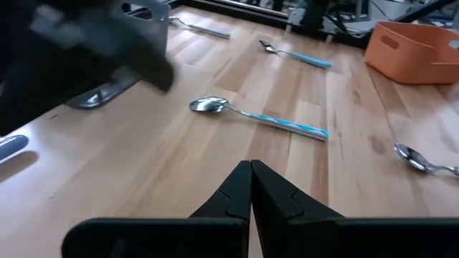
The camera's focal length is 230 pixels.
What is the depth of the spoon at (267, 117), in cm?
29.0
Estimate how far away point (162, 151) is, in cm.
23.4
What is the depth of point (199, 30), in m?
0.52
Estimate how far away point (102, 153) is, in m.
0.22
